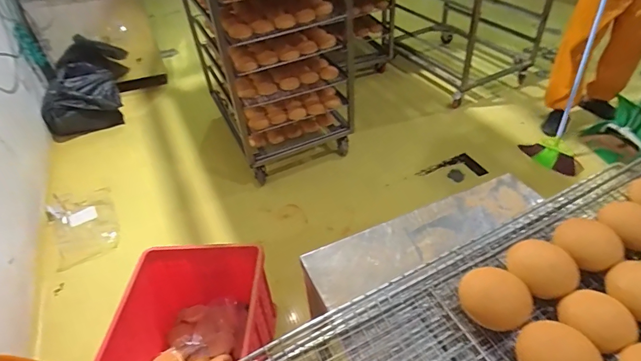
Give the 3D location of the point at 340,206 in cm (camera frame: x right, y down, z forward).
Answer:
(11.4, 14.7, 224.2)

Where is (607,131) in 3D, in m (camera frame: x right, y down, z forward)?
(1.576, -0.268, 2.171)

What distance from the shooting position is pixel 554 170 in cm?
212.1

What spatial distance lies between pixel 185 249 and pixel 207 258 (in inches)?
3.09

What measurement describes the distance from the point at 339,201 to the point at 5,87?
182.7cm

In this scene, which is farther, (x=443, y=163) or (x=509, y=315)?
(x=443, y=163)

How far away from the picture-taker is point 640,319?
1.858 feet

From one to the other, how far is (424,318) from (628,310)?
11.07 inches

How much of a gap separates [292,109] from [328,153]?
0.434m

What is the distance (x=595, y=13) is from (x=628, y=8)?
0.193 metres

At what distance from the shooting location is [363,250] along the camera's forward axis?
29.69 inches

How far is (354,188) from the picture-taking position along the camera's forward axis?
2.249m

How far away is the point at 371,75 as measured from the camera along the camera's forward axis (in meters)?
2.819

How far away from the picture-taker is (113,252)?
1.942 metres

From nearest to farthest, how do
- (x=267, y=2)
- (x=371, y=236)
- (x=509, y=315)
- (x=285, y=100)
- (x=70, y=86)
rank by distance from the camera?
(x=509, y=315), (x=371, y=236), (x=267, y=2), (x=285, y=100), (x=70, y=86)

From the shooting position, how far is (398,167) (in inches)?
87.57

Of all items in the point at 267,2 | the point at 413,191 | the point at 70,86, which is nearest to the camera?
the point at 267,2

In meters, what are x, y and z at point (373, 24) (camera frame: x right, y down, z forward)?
(0.360, -1.065, 2.712)

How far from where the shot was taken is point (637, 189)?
748mm

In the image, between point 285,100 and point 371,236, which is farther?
point 285,100

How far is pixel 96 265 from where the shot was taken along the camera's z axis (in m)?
1.850

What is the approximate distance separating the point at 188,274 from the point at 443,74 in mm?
2041

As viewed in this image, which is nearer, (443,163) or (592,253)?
(592,253)
